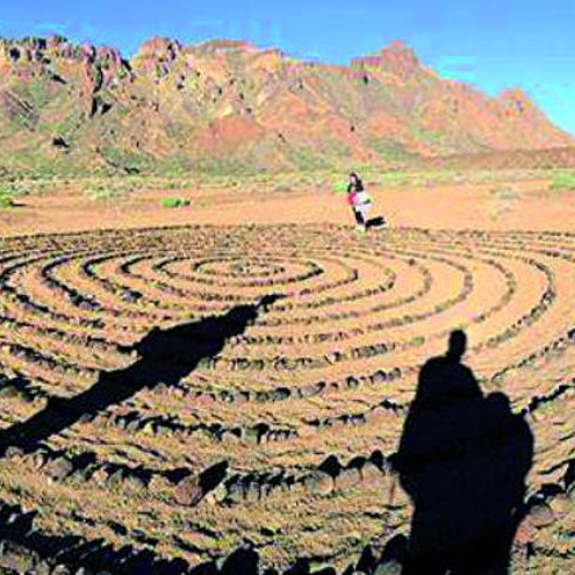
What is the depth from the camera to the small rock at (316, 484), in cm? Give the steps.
Opposite edges: (303, 482), (334, 482)
Real size across the view ≈ 26.3 cm
Size in the image = 334 - 303 = 31 px
Focal length ≈ 710 px
Depth = focal length × real size / size in the image = 710 × 26.3 / 31 = 602.4 cm
